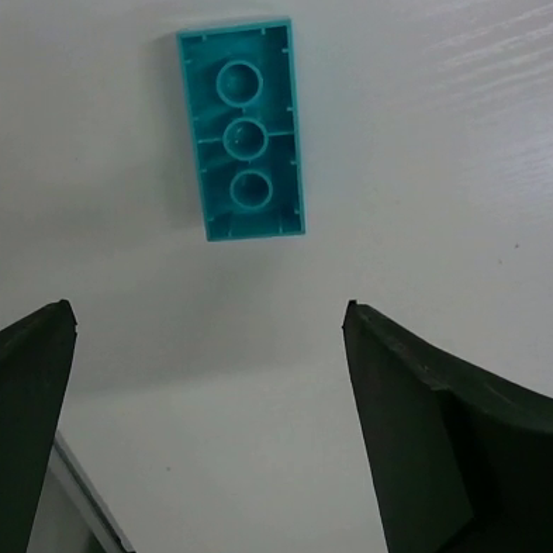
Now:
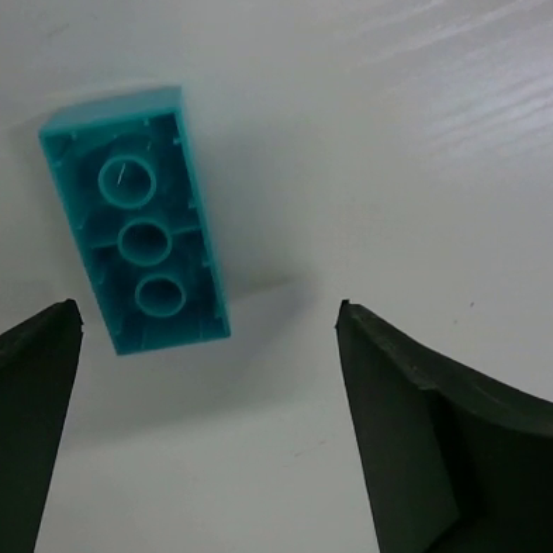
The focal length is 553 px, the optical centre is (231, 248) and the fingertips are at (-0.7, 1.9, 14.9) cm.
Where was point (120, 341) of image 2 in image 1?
[211, 228]
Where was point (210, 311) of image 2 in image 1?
[290, 208]
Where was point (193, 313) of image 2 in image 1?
[274, 209]
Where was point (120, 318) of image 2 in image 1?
[215, 206]
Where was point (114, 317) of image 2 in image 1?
[211, 204]
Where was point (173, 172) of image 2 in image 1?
[278, 78]
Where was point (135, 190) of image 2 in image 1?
[245, 91]
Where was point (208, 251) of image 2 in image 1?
[297, 153]
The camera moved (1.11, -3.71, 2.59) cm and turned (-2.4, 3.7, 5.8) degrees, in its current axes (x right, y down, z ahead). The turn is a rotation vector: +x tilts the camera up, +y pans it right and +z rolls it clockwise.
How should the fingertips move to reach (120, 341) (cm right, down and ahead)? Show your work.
In image 1: (211, 228)
Lens distortion: small
Corrected for the turn = (211, 228) rotated by (2.4, -3.7, -5.8) degrees = (172, 209)
Parallax in y = 209 - 341 = -132 px
Pixels from centre = 209 - 248 = -39 px
Depth = (focal length × move down - pixels from centre × move ahead) / parallax = (553 × (-3.71) - (-39) × 2.59) / (-132) = (-2051.63 - (-101.01)) / (-132) = -1950.62 / (-132) = 14.8 cm
Right of the camera = (x - centre x) × depth / focal length = (120 - 231) × 14.8 / 553 = -3.0 cm
Down from the camera = (y - centre y) × depth / focal length = (341 - 248) × 14.8 / 553 = 2.5 cm
Offset = (right, down, depth) - fingertips = (-3.0, 2.5, 14.8) - (-0.7, 1.9, 14.9) = (-2.3, 0.6, -0.1) cm
Is that point where the fingertips would close? maybe
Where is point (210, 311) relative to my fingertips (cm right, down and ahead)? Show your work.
In image 1: (290, 208)
Lens distortion: small
Corrected for the turn = (290, 208) rotated by (2.4, -3.7, -5.8) degrees = (249, 181)
Parallax in y = 181 - 311 = -130 px
Pixels from centre = 181 - 248 = -67 px
Depth = (focal length × move down - pixels from centre × move ahead) / parallax = (553 × (-3.71) - (-67) × 2.59) / (-130) = (-2051.63 - (-173.53)) / (-130) = -1878.1 / (-130) = 14.4 cm
Right of the camera = (x - centre x) × depth / focal length = (210 - 231) × 14.4 / 553 = -0.5 cm
Down from the camera = (y - centre y) × depth / focal length = (311 - 248) × 14.4 / 553 = 1.6 cm
Offset = (right, down, depth) - fingertips = (-0.5, 1.6, 14.4) - (-0.7, 1.9, 14.9) = (0.2, -0.3, -0.5) cm
Is that point where the fingertips would close? yes
